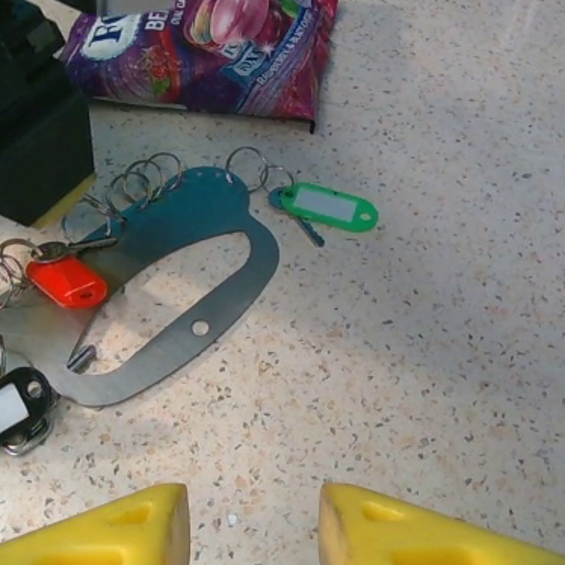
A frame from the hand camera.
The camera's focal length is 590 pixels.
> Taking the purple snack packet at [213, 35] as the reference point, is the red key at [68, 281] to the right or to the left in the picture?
Left.
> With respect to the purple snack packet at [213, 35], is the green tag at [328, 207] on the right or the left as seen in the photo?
Right.
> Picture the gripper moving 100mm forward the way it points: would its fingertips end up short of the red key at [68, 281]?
Yes.
